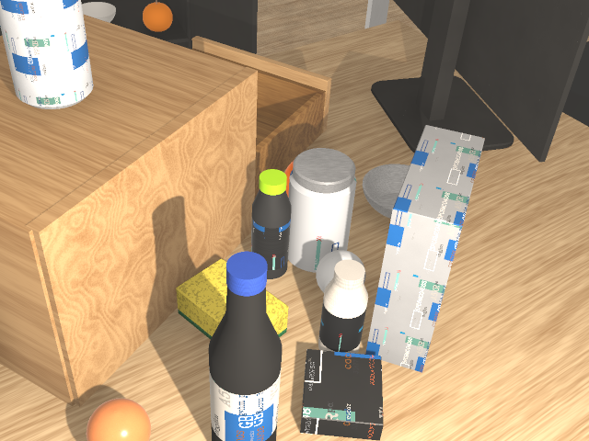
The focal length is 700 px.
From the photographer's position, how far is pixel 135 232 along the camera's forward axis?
2.147 ft

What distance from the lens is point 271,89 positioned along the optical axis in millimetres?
1041

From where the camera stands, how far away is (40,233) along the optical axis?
536 millimetres

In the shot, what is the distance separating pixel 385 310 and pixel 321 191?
14.9 cm

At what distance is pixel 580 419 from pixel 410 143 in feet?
1.58

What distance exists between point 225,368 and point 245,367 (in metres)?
0.02

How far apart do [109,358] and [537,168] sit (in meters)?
0.68

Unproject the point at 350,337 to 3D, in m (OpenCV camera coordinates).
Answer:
(0.057, 0.120, 0.717)

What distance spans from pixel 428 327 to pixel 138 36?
0.46m

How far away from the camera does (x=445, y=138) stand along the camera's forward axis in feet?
2.33

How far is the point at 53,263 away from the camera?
564 mm

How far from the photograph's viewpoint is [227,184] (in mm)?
785

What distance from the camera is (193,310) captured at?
0.75 metres

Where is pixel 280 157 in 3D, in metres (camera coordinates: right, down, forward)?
(-0.019, -0.085, 0.946)

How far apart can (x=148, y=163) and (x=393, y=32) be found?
86.5 centimetres

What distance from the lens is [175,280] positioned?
758mm

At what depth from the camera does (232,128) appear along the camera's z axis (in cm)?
74.8

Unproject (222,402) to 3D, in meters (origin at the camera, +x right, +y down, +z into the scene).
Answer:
(-0.060, 0.151, 0.579)
